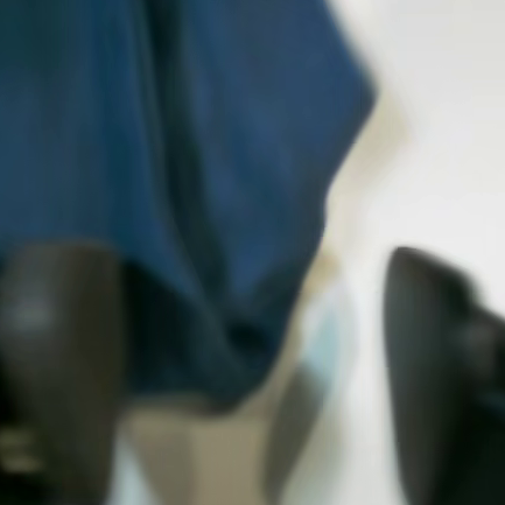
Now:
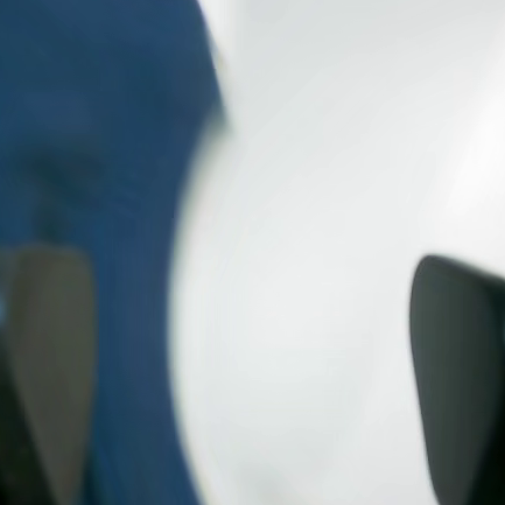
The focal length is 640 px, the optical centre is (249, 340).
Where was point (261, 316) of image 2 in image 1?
out of view
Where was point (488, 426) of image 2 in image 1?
on the gripper
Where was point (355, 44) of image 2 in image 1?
out of view
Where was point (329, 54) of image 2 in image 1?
out of view
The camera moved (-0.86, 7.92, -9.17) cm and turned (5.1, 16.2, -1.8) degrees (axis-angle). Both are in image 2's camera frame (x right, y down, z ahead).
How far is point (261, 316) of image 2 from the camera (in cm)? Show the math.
Same point in image 1: out of view, so can't triangulate
Depth ≈ 23.0 cm
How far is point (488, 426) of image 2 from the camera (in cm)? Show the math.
Same point in image 1: it moves with the camera, so can't triangulate
Depth ≈ 8.1 cm
